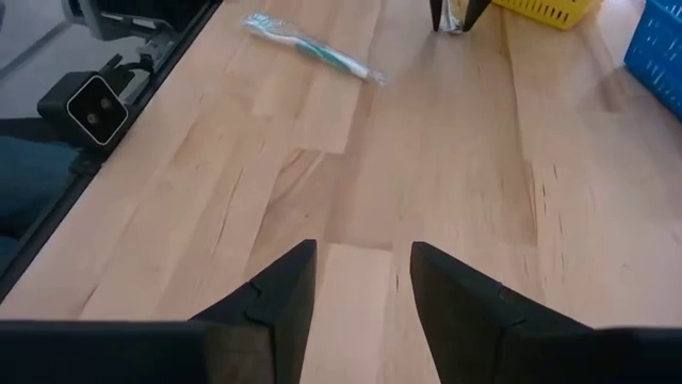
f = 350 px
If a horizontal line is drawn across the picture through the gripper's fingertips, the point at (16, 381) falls below it.
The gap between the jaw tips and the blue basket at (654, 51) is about 33.6 cm.
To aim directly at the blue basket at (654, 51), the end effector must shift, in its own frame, up.
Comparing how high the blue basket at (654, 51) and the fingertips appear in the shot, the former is higher.
